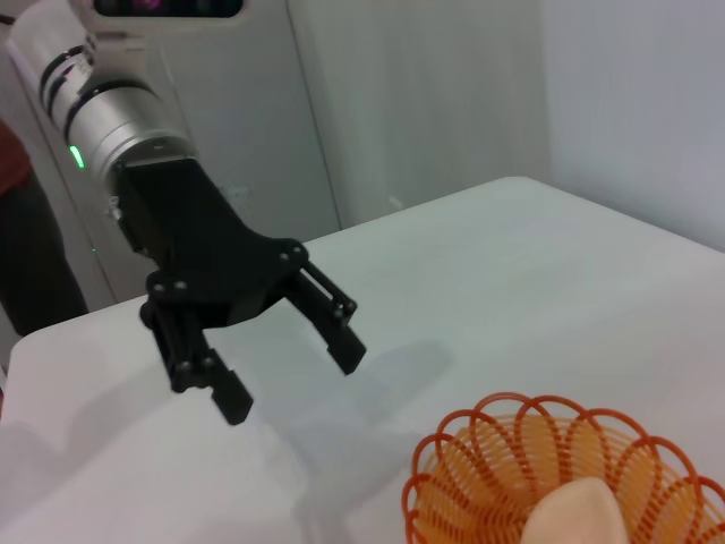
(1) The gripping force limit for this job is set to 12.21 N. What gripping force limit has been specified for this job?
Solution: The specified gripping force limit is 12.21 N.
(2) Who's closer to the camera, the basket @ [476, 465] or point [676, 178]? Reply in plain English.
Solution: The basket @ [476, 465] is the nearer one.
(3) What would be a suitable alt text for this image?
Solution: A robotic arm with a black two-fingered gripper hovers above a white table beside an orange woven basket holding a pale object.
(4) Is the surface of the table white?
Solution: Yes, it is white.
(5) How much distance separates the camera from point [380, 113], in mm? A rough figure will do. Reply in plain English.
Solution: 1467 millimetres from the camera.
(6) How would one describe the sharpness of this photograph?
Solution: Slightly soft and grainy.
